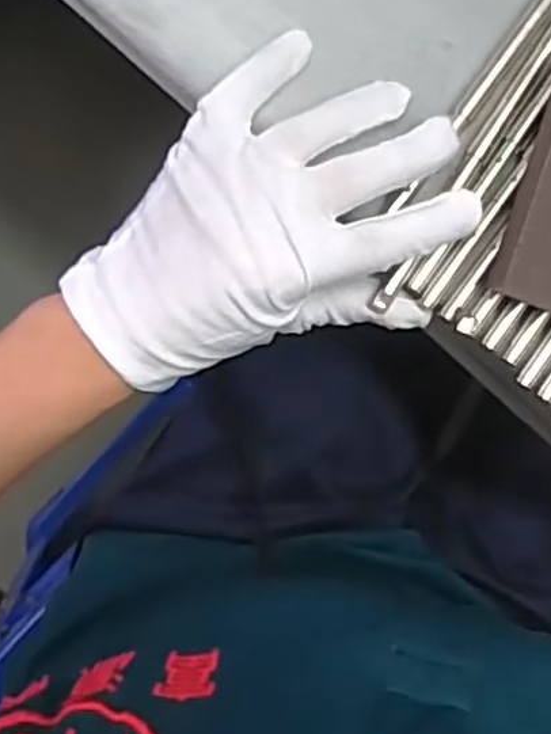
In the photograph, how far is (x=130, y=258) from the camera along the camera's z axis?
1.035ft

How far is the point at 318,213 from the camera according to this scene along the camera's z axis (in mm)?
294

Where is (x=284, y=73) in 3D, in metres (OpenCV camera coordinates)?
(0.004, -0.117, 0.313)

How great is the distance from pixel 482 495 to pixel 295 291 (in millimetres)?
269

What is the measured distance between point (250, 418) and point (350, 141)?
196mm

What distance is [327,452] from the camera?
475 millimetres

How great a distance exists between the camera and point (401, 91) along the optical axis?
0.313 m

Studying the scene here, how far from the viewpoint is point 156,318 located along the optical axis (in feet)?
1.027

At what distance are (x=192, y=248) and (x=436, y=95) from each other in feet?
0.387

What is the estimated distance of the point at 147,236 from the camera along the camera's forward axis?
31.1cm

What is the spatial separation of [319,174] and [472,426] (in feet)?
1.001

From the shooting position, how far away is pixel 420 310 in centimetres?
32.3

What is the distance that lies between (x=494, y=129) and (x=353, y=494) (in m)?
0.240

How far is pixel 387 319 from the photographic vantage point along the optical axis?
1.069 ft

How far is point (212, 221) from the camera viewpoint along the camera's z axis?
0.296 m

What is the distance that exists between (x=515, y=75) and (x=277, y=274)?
13.1 centimetres

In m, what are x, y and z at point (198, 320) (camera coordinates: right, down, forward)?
(-0.027, -0.019, 0.308)

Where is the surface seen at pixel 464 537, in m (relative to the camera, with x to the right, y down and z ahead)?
(0.114, 0.098, 0.500)
